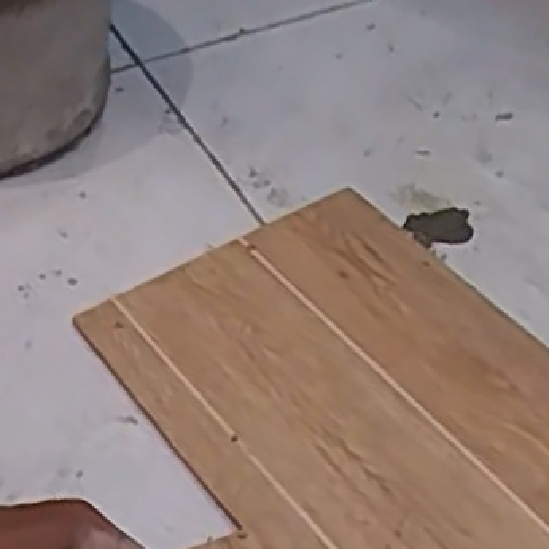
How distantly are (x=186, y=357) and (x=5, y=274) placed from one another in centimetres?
15.2

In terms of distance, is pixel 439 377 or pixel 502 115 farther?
pixel 502 115

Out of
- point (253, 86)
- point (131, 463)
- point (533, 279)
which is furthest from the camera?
point (253, 86)

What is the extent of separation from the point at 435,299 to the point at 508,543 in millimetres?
184

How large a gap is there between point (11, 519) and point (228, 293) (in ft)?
0.80

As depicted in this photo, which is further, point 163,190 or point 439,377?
point 163,190

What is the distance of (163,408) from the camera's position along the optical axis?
25.43 inches

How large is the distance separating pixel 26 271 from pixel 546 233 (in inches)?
14.31

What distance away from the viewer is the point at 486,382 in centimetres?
65.8

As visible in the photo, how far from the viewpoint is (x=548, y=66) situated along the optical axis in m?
0.94

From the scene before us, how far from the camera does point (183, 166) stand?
0.83 m

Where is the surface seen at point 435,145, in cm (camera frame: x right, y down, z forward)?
(12.4, -9.9, 85.4)

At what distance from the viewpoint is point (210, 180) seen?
2.691ft

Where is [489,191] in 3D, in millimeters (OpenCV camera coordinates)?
(157, -60, 813)

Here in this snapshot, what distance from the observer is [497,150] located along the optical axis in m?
0.84

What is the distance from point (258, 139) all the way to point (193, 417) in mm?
285

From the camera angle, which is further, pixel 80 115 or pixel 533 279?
pixel 80 115

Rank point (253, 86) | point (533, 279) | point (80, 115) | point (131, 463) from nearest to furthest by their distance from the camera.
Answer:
point (131, 463), point (533, 279), point (80, 115), point (253, 86)

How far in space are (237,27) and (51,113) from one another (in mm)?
249

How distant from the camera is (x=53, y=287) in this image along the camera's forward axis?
725 millimetres

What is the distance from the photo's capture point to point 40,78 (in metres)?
0.76

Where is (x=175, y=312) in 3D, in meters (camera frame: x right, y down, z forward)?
(-0.063, 0.025, 0.694)

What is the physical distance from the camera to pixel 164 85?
0.91 m
